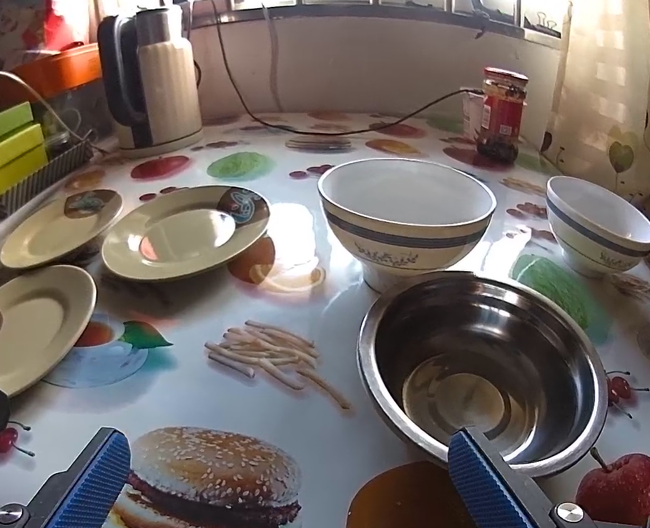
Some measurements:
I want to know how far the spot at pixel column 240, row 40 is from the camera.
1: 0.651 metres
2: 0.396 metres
1
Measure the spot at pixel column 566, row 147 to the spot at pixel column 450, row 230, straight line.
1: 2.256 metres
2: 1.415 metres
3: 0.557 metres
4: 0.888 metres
3
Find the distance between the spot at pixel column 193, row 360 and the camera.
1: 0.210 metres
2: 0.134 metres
1
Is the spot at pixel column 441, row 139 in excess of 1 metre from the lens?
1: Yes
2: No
2
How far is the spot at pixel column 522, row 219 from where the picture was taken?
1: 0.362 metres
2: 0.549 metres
1
